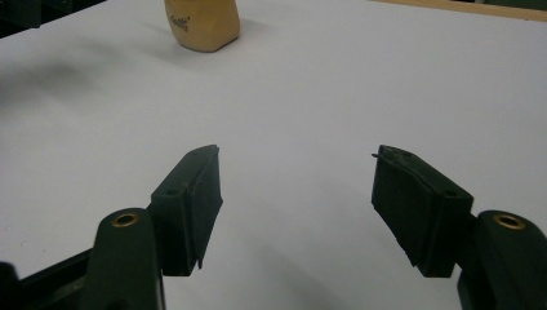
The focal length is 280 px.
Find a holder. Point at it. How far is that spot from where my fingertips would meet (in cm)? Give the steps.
Where the fingertips would meet: at (295, 171), depth ≈ 11.2 cm
Holder: at (201, 23), depth ≈ 29.3 cm
Ahead = object depth - fingertip depth = 29.3 - 11.2 = 18.1 cm
Right of the fingertips ≈ -8.3 cm
Down from the fingertips ≈ -14.4 cm
Total distance = √(ahead² + right² + down²) = √(18.1² + (-8.3)² + (-14.4)²) = 24.6 cm
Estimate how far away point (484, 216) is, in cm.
6.7
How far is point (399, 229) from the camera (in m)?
0.087
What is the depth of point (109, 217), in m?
0.068
